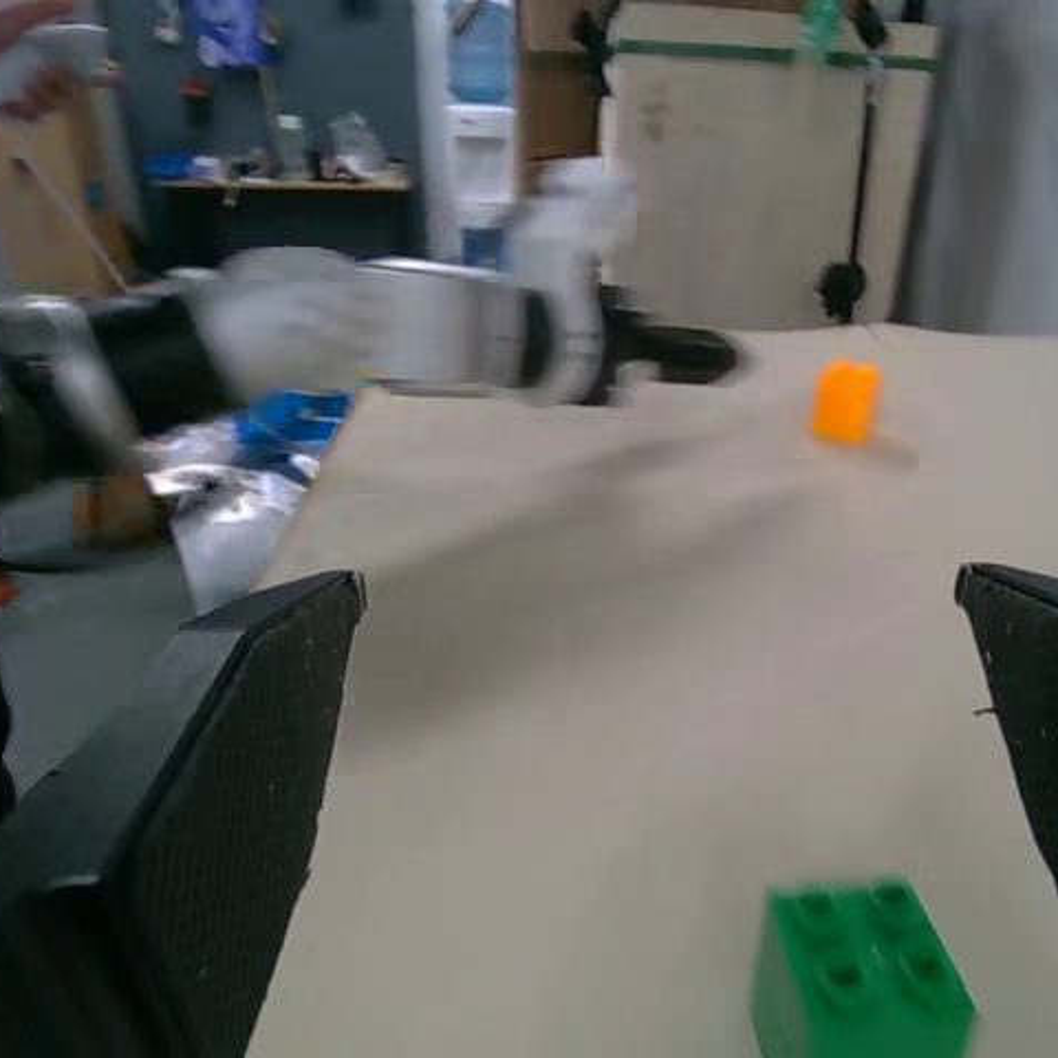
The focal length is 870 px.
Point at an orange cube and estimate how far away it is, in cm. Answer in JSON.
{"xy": [847, 397], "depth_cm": 52.6}
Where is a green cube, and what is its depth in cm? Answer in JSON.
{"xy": [862, 975], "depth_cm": 16.8}
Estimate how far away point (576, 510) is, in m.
0.472
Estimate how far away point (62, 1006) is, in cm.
5.7
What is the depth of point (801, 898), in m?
0.185
